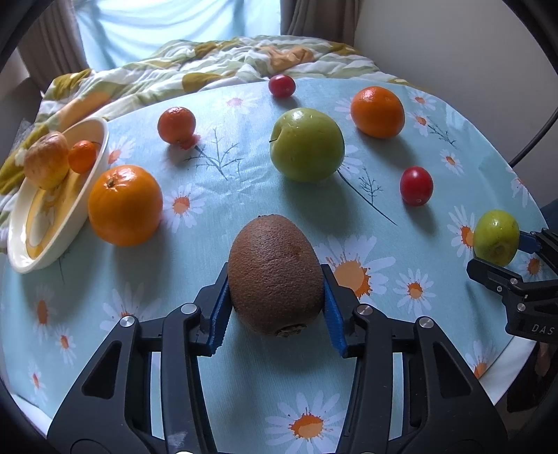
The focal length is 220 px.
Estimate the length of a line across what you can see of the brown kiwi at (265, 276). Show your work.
Real span ≈ 4.4 cm
Edges: (229, 283), (320, 268)
Span in the image = sqrt((320 - 229)^2 + (283 - 268)^2) = 92 px
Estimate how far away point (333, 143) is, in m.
0.135
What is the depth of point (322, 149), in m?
0.133
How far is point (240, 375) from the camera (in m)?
0.098
